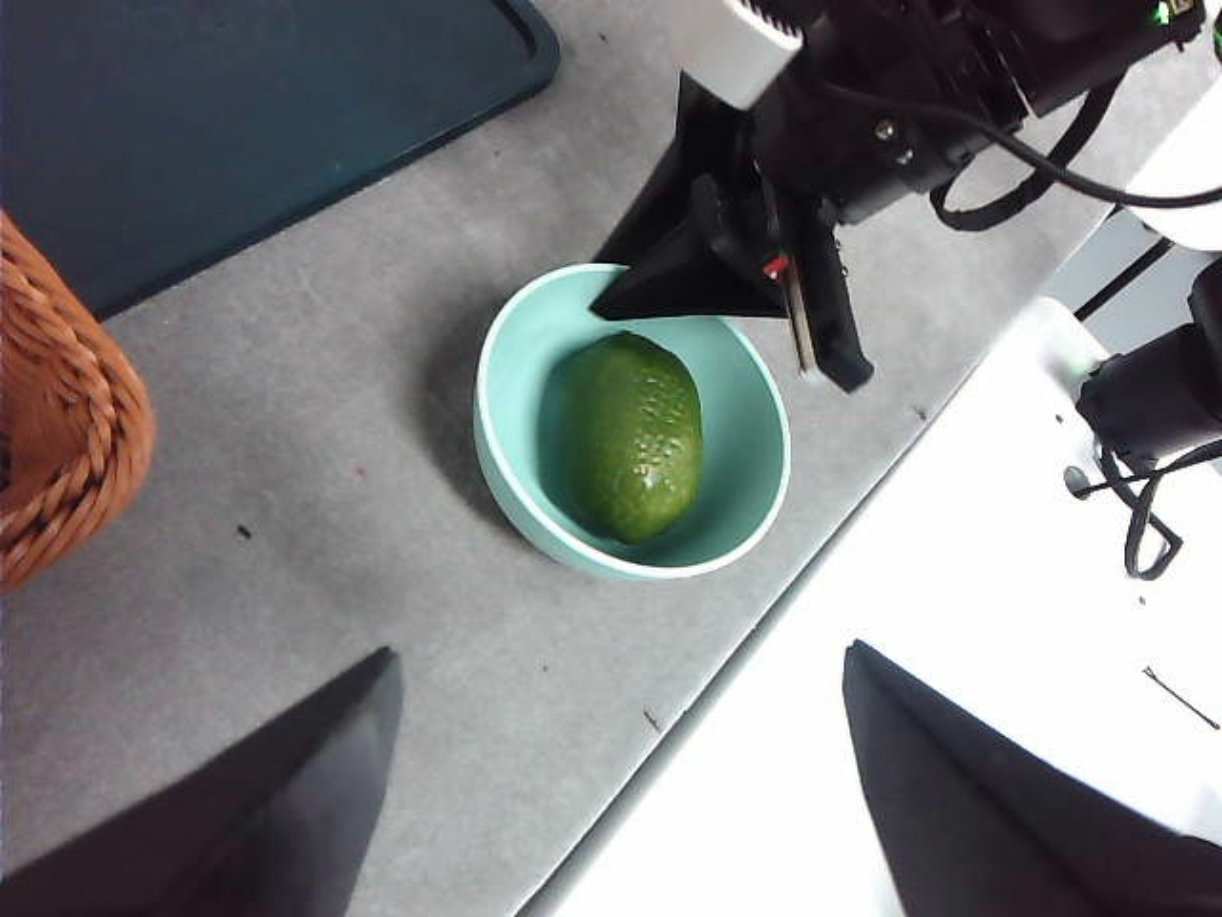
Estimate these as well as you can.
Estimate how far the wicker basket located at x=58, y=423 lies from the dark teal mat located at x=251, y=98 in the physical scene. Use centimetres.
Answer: 17.1 centimeters
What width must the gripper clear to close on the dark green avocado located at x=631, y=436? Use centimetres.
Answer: 5.1 centimeters
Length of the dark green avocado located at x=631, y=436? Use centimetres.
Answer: 8.0 centimeters
